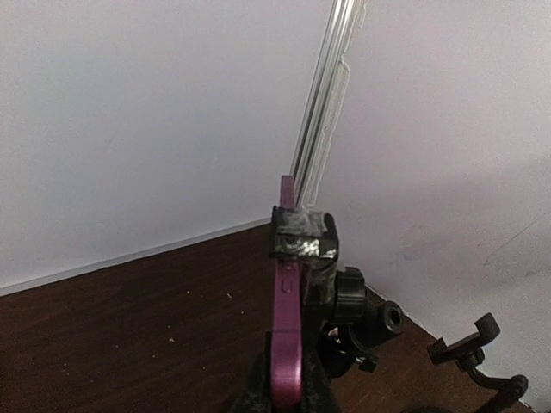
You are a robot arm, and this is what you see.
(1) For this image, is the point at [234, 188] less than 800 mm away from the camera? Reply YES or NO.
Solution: YES
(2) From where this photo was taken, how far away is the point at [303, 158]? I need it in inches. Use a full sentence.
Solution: The point at [303, 158] has a depth from the camera of 23.7 in.
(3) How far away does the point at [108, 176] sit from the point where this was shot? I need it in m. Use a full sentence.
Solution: The estimated depth of the point at [108, 176] from the camera is 0.354 m.
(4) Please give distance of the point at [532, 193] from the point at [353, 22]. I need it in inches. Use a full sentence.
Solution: The Euclidean distance from the point at [532, 193] to the point at [353, 22] measures 17.2 in.
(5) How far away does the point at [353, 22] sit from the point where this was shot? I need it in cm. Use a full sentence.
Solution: The point at [353, 22] lies at roughly 46.4 cm from the camera.
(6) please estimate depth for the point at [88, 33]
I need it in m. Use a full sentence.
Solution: In this image, the depth of the point at [88, 33] is roughly 0.243 m.
